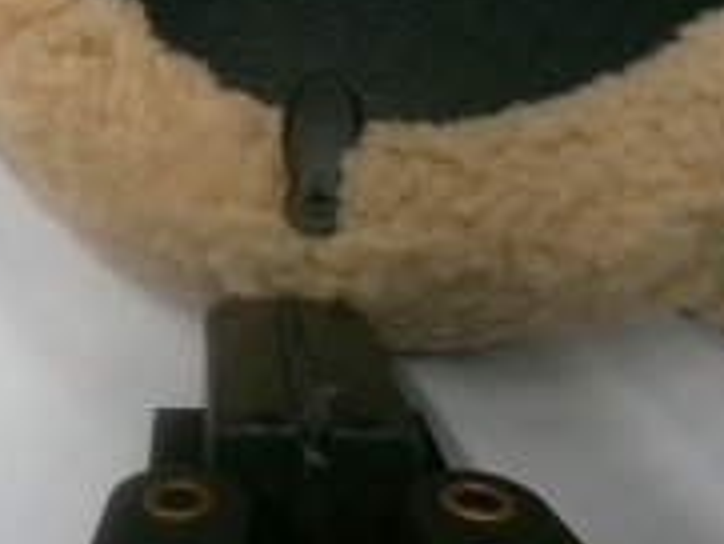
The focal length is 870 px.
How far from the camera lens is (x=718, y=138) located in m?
0.115

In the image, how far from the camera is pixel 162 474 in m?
0.075

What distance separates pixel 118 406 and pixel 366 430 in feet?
0.225

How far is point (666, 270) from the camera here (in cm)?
12.0

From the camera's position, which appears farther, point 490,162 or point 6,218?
point 6,218

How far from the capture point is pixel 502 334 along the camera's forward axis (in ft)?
0.420

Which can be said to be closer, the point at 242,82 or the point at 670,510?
the point at 242,82

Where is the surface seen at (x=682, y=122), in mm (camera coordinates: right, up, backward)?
(38, 18, -116)

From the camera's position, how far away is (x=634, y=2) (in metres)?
0.130

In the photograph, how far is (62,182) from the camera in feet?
0.378

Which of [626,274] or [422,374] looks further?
[422,374]

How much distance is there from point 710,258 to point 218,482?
0.079 metres

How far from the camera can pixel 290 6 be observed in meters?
0.126

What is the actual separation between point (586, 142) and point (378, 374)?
0.045 meters

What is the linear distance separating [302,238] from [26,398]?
56 mm

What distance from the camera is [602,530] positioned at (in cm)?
14.0

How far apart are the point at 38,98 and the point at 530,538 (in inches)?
3.24

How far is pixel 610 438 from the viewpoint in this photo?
0.482 ft

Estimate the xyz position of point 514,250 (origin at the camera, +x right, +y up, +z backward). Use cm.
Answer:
(1.8, 0.3, -11.5)

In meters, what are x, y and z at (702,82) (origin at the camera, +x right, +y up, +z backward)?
(0.041, 0.023, -0.118)

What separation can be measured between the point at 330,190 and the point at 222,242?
1.6 cm
